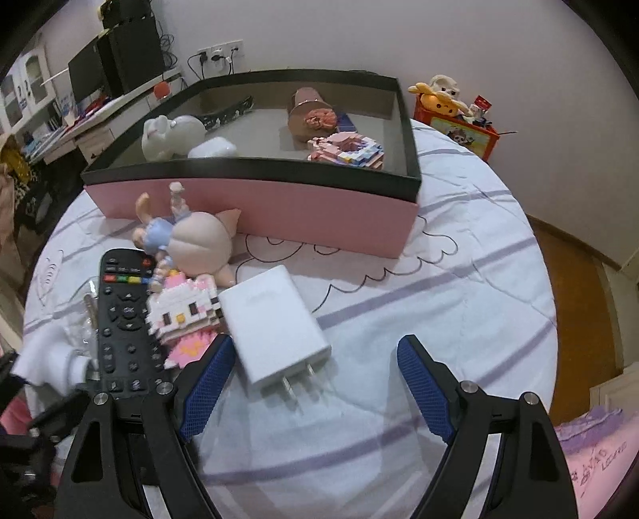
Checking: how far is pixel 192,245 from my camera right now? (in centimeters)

around 12.2 centimeters

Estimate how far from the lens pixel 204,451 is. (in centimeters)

around 9.0 centimeters

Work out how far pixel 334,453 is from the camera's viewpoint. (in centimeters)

around 9.1 centimeters

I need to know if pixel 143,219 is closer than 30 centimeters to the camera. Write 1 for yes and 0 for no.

1

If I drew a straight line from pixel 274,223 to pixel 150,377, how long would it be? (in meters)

around 0.113 meters

